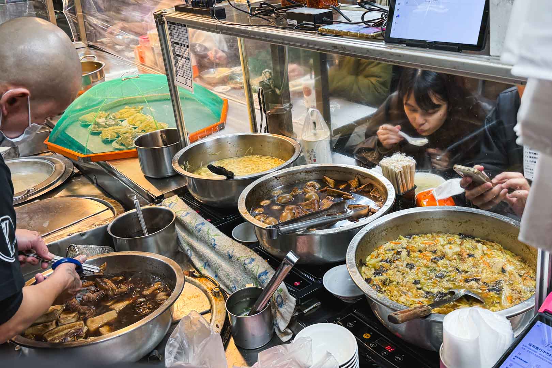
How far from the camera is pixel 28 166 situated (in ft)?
11.2

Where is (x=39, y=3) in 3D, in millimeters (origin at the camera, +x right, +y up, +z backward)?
(-2590, 1978, -5070)

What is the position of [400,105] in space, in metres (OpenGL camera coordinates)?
(0.61, 0.38, -2.25)

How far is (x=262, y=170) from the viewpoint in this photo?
93.7 inches

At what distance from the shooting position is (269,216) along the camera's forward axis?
1824mm

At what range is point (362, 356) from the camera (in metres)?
1.31

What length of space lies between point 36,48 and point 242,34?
2.54ft

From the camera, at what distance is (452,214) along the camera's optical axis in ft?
5.16

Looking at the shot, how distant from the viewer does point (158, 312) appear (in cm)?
148

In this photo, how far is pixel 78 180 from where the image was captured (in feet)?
10.6

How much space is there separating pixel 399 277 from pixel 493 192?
1.65 feet

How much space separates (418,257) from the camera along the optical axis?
1524 millimetres

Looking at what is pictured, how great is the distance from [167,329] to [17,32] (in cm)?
106

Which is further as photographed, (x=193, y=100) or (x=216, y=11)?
(x=193, y=100)

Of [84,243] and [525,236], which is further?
[84,243]

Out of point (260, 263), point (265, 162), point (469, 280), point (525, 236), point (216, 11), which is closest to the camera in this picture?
point (525, 236)

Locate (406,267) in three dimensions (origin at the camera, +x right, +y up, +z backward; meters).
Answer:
(0.42, -0.27, -1.49)

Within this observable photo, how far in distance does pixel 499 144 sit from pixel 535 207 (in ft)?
5.59

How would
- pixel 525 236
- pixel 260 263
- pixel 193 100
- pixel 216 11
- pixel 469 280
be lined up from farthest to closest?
pixel 193 100 → pixel 216 11 → pixel 260 263 → pixel 469 280 → pixel 525 236

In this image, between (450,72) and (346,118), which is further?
(346,118)

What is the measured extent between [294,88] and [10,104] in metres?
1.45

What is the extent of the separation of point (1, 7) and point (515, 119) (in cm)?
525

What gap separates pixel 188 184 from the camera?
2262mm
